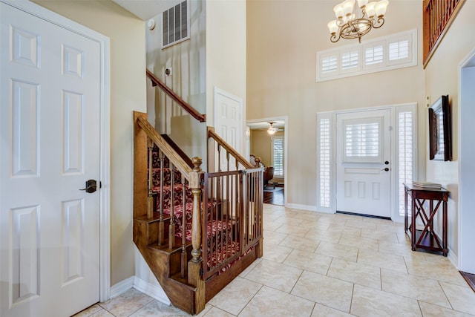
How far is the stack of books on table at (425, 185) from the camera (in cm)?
276.2
